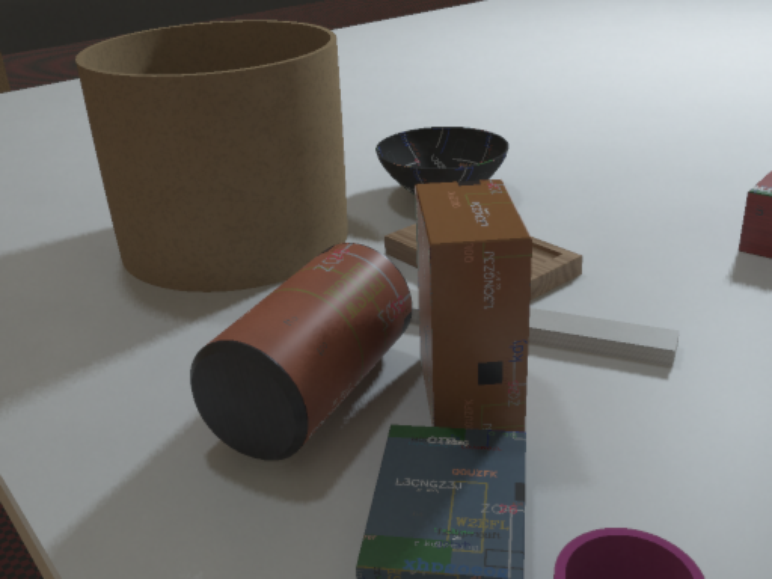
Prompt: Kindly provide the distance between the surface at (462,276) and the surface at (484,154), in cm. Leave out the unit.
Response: 35.7

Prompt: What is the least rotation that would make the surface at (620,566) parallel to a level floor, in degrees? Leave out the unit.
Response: 85

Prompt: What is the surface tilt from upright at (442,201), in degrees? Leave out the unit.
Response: 90

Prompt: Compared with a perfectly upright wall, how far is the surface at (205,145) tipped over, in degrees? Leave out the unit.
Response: 1

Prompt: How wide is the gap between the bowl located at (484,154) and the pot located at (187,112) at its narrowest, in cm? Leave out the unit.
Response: 3.7

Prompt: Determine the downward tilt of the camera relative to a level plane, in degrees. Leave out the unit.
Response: 28

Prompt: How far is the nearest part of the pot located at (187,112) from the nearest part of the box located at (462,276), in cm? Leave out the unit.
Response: 13.6

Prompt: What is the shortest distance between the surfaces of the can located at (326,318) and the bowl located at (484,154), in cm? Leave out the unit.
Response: 17.9

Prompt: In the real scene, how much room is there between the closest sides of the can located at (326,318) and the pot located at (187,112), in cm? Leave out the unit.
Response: 7.6

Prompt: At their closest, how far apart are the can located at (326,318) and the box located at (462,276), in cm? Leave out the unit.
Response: 0.4

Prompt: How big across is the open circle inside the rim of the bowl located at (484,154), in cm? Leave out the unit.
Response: 10.4

